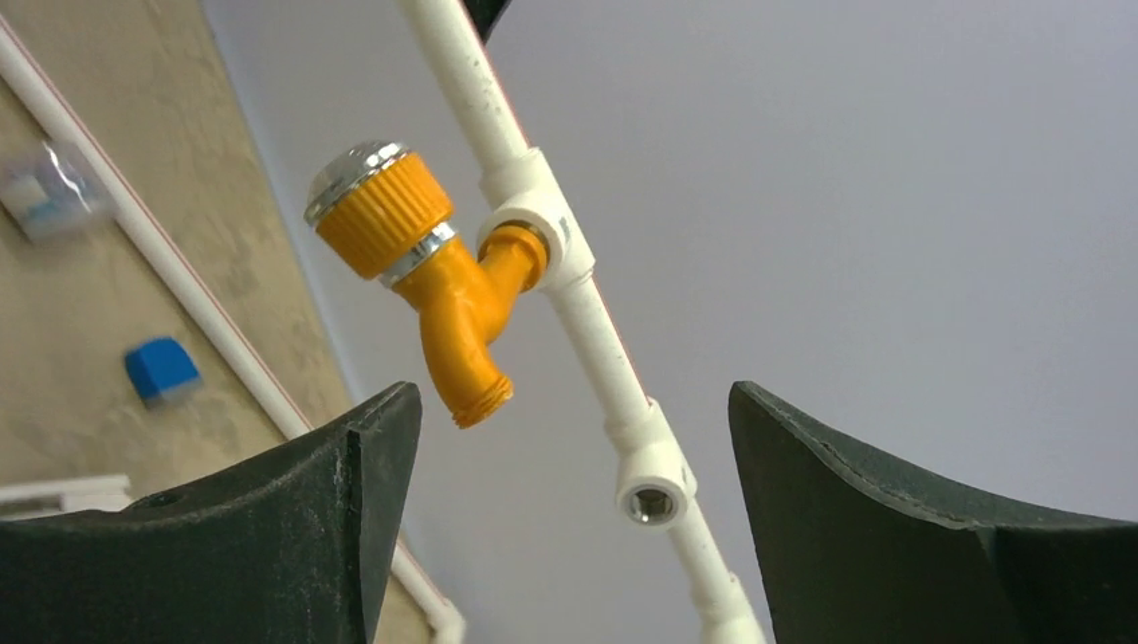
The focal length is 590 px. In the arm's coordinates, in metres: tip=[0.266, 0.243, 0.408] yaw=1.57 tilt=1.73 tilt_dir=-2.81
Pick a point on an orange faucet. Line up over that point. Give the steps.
Orange faucet: pixel (381, 207)
Spot straight below the gripper: left of the picture
Offset right in the picture ≈ -0.057 m, after correcting for the viewing angle (in raw pixels, the point is right of the landing spot)
Offset up in the picture ≈ 0.037 m
Picture right, in the arm's axes = (cos(yaw), sin(yaw)) = (cos(1.57), sin(1.57)) = (0.001, 1.000)
Picture up, in the arm's axes = (-sin(yaw), cos(yaw)) = (-1.000, 0.001)
Move = offset right × picture right + offset up × picture up = -0.057 × (0.001, 1.000) + 0.037 × (-1.000, 0.001) = (-0.037, -0.057) m
New position = tip + move = (0.266, 0.243) + (-0.037, -0.057) = (0.229, 0.186) m
Length of the move = √((-0.037)² + (-0.057)²) = 0.068 m
Lined up before moving (within 0.02 m)? 0.068 ≥ 0.02, so no
